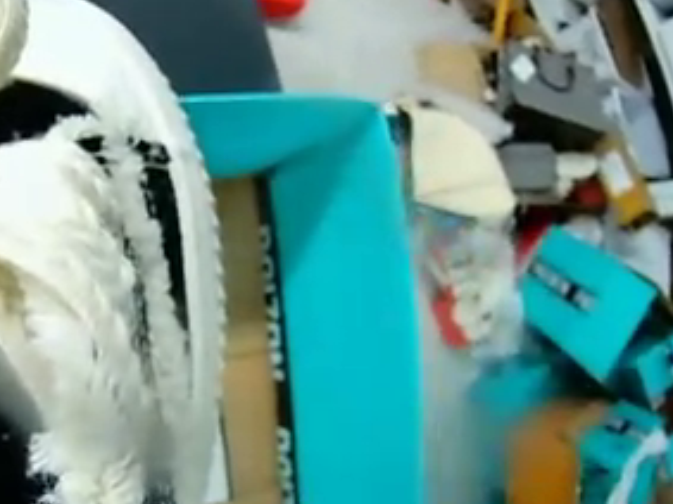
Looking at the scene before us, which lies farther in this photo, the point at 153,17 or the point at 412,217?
the point at 412,217

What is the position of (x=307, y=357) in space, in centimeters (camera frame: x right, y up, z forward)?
(-1.9, -7.2, 34.1)

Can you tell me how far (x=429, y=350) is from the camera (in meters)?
1.418

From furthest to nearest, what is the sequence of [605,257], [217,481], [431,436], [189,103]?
[431,436], [605,257], [217,481], [189,103]

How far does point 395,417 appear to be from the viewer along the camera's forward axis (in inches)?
10.90

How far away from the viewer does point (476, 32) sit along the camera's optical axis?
1757 millimetres

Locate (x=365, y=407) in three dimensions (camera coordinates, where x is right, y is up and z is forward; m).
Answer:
(0.020, -0.093, 0.298)

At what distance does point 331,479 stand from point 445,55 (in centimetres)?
152.5

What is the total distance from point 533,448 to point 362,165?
1.204 metres

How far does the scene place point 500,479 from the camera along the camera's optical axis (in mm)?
1514

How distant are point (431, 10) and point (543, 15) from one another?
25.06 inches

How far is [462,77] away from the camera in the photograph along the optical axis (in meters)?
1.542

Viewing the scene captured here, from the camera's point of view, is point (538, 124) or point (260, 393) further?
point (538, 124)

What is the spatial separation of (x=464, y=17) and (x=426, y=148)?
2.553ft

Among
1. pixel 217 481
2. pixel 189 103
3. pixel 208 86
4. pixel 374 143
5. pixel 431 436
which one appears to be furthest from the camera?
pixel 431 436

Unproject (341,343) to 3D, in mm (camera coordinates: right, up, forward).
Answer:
(3, -57, 314)

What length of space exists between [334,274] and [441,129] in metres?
1.149

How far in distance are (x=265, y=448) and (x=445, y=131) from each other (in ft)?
3.830

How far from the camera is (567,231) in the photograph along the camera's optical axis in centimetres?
141.5

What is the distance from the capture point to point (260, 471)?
36.7 cm

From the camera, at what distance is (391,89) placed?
146.5 cm

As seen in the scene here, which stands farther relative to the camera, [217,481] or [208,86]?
[208,86]

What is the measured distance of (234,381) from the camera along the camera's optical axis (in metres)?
0.364
